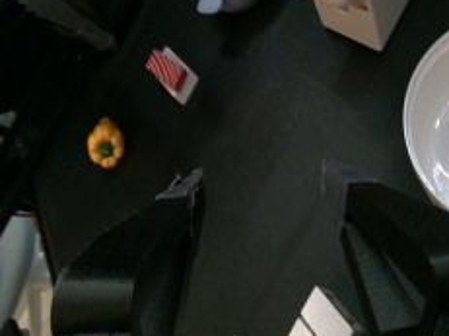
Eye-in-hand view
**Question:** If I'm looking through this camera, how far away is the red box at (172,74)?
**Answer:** 41.8 centimeters.

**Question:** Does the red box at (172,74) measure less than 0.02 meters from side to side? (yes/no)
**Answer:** No.

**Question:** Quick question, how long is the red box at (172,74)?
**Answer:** 7.9 centimeters.

